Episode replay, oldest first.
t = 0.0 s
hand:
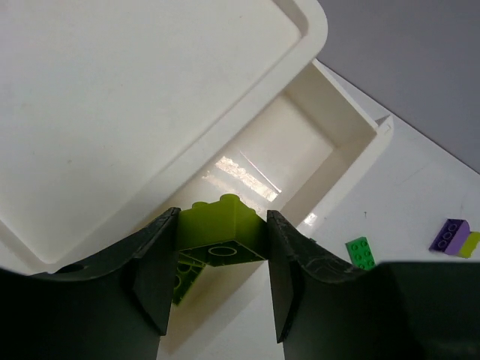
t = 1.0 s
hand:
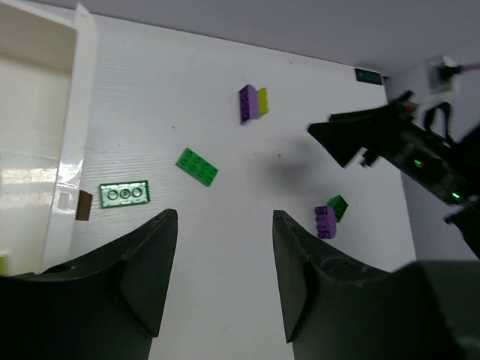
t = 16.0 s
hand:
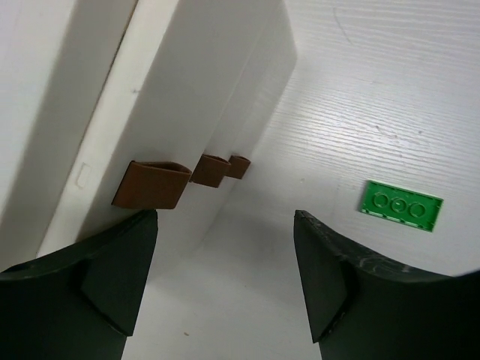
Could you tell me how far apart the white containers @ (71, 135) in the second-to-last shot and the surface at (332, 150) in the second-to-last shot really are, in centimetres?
32.2 cm
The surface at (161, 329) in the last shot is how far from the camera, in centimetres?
36.8 cm
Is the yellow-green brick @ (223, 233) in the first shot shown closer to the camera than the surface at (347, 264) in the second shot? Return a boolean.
false
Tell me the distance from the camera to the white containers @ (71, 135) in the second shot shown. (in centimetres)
18.4 cm
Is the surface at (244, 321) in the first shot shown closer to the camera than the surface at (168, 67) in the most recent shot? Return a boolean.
false
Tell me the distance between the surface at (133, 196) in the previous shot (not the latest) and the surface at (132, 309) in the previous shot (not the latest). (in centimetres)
34.6 cm
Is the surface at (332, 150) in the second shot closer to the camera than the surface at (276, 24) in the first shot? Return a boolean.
false
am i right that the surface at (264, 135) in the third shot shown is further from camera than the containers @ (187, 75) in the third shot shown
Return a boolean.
true
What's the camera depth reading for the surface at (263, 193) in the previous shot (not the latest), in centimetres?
53.0 cm
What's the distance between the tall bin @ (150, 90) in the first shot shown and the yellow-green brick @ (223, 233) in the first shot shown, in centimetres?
12.9 cm
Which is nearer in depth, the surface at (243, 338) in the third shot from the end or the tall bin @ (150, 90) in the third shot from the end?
the tall bin @ (150, 90) in the third shot from the end
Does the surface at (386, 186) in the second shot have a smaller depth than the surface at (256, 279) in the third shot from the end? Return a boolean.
false
